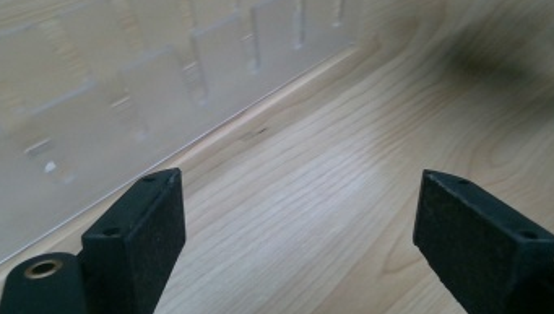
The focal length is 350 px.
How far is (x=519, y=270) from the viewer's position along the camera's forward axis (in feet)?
0.244

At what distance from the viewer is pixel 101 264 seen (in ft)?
0.223

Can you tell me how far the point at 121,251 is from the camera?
0.229ft

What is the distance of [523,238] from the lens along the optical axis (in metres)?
0.074

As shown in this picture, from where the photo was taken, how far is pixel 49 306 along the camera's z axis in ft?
0.171

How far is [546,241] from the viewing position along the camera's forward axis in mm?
73

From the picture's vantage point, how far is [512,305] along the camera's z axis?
3.04 inches
